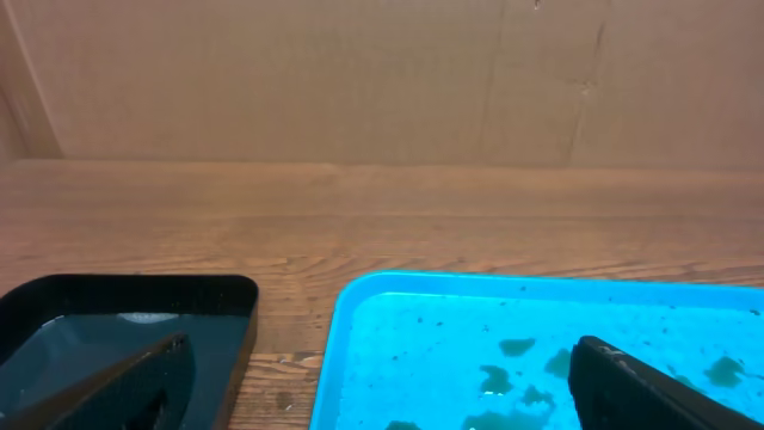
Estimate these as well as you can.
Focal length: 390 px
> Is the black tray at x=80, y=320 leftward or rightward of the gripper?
left
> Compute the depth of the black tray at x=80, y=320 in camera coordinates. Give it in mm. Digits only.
309
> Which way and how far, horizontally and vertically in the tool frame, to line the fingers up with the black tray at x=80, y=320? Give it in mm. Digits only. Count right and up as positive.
-244, -139
